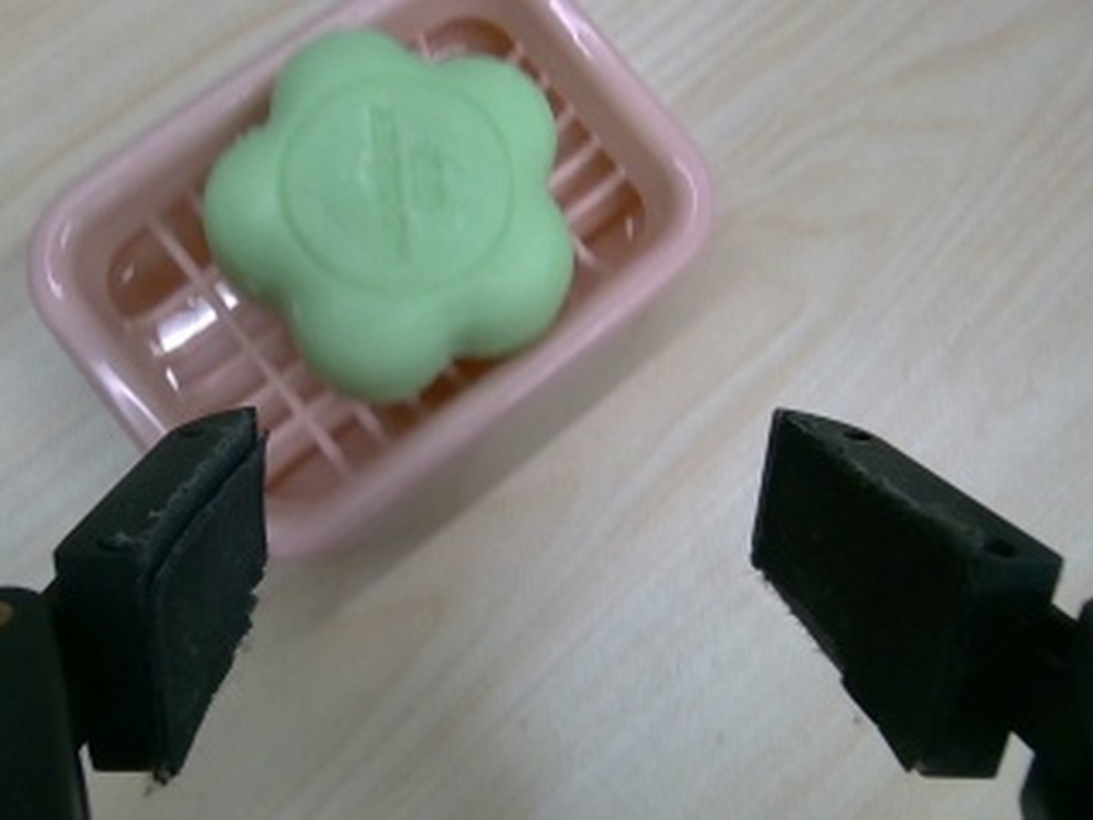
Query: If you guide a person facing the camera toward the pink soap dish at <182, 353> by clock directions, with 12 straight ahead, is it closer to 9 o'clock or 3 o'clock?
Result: 3 o'clock
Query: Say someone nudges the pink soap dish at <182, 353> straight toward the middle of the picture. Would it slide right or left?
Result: Right
